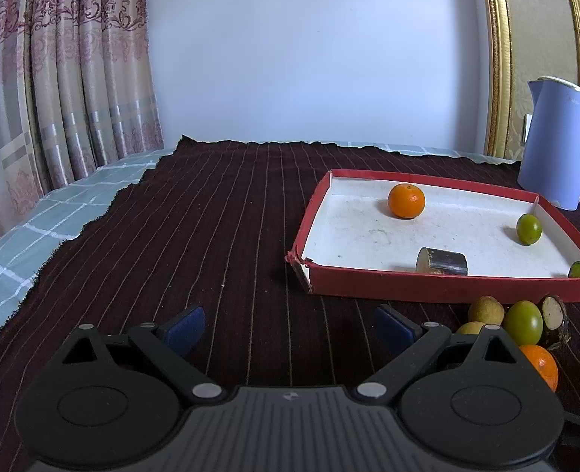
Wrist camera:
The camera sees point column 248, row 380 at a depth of 141 millimeters.
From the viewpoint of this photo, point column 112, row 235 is 294 millimeters away.
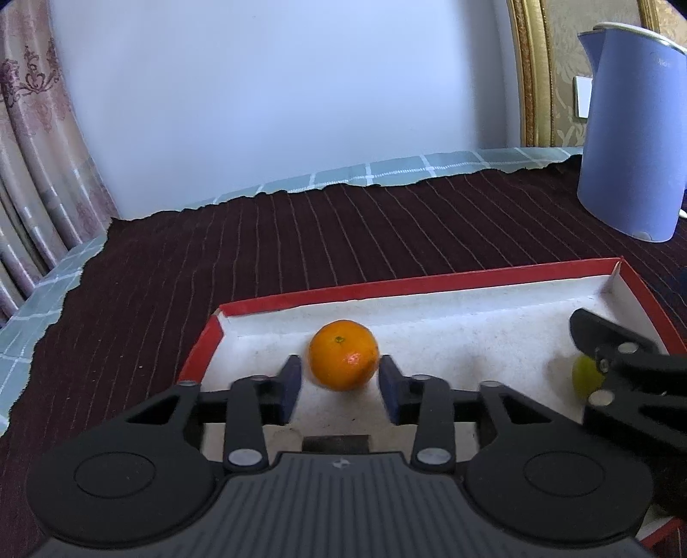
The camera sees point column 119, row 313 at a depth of 306 millimeters.
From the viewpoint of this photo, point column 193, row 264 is 347 millimeters away.
